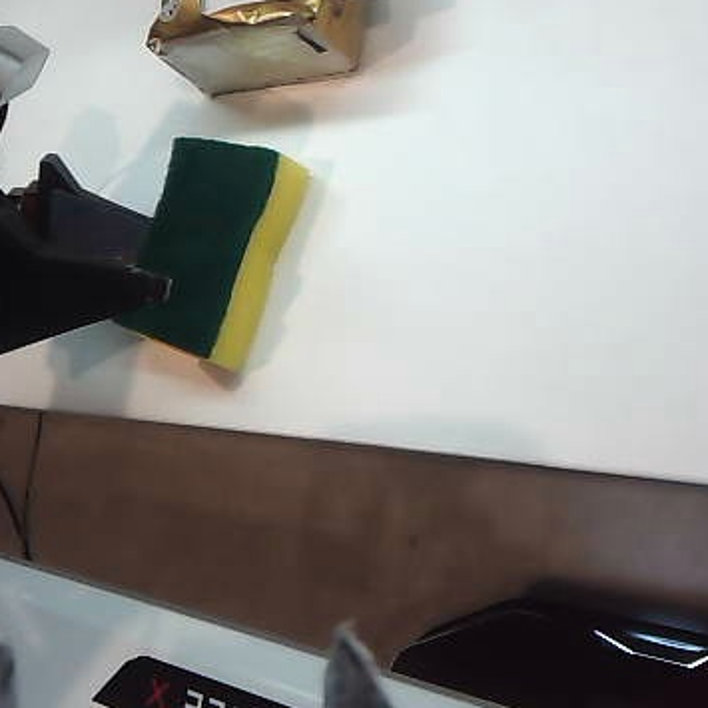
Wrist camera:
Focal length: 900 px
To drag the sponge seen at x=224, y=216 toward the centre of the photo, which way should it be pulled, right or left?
right

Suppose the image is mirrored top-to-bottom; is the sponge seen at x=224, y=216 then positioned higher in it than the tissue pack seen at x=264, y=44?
yes

